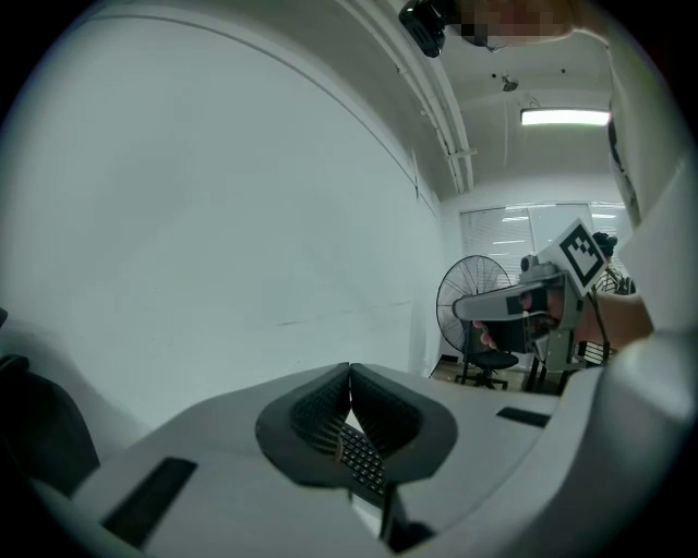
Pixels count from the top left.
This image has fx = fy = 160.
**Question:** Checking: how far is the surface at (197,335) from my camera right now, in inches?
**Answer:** roughly 10.0 in

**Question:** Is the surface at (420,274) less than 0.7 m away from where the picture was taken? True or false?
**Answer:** false

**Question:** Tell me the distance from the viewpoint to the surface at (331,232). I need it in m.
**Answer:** roughly 0.548 m

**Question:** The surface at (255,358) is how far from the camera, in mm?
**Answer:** roughly 351 mm

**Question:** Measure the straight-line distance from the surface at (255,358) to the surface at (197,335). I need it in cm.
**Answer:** roughly 14.7 cm

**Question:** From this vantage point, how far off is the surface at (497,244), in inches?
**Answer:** roughly 69.9 in

